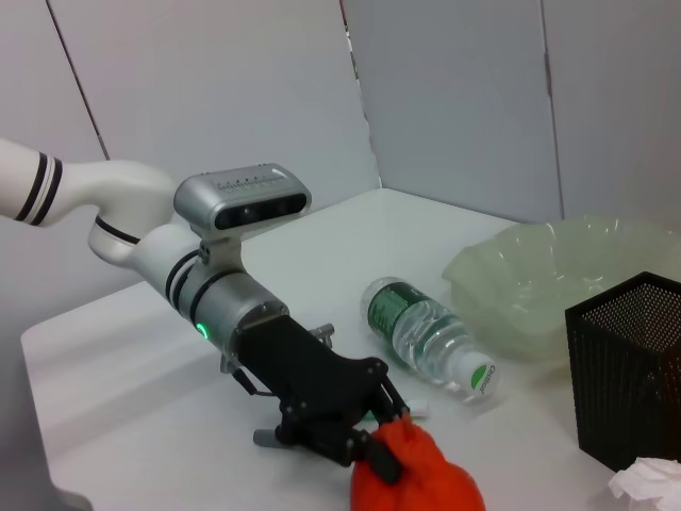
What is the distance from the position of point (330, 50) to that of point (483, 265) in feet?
1.759

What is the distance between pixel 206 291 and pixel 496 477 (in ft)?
0.815

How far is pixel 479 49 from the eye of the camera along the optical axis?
78.6 centimetres

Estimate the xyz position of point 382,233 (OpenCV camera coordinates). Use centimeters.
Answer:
(5.0, -3.3, 91.9)

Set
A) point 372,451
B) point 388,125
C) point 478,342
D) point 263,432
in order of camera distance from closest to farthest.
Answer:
point 372,451, point 263,432, point 478,342, point 388,125

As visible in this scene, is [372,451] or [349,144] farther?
[349,144]

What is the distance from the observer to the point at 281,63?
3.241 feet

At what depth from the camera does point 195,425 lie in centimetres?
58.4

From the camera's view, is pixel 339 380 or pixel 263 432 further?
pixel 263 432

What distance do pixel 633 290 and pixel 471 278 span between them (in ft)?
0.651

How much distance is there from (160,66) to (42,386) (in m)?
0.456

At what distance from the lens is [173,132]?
940 millimetres

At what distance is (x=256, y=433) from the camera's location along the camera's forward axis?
20.99 inches

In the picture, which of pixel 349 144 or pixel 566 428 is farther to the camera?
pixel 349 144

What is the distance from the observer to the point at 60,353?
30.96 inches

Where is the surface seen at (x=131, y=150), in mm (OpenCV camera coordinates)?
(-307, -151, 923)

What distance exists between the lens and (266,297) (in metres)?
0.483

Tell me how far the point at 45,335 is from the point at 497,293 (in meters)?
0.588

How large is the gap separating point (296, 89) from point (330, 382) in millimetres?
685

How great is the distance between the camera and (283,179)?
0.490 meters

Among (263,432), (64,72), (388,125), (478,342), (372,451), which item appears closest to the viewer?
(372,451)

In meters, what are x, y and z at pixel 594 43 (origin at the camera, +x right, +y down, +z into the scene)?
(0.244, -0.212, 0.644)

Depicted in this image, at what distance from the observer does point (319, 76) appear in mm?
1023
